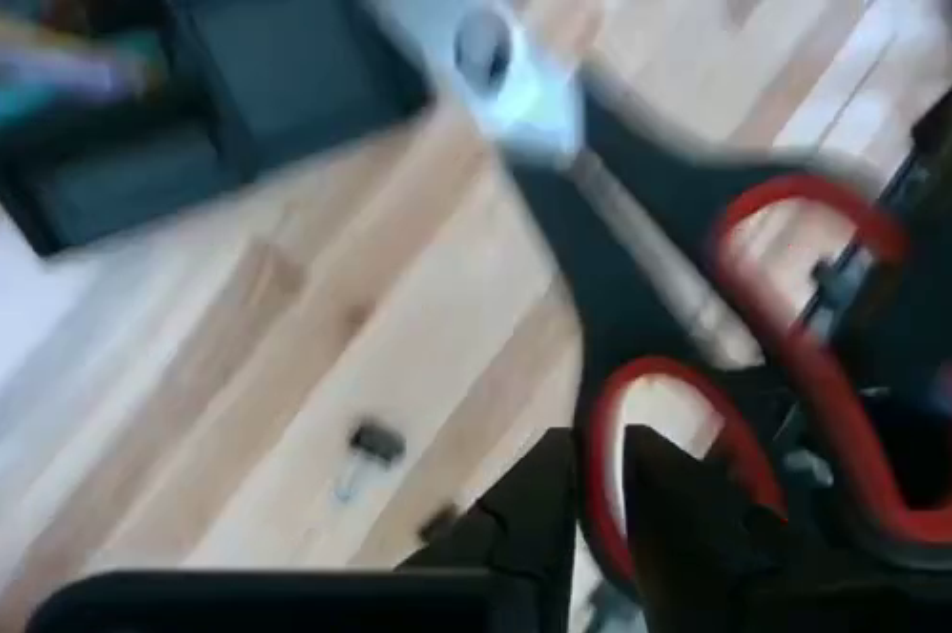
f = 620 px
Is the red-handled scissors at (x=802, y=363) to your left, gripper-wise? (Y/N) N.
